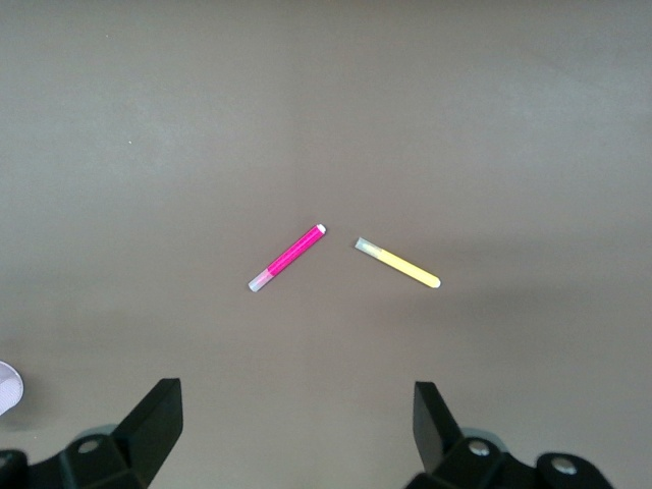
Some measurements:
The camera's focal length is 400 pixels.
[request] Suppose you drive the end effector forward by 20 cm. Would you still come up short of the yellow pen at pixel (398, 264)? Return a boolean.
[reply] True
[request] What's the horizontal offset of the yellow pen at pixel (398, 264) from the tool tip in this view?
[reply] Right 11.3 cm.
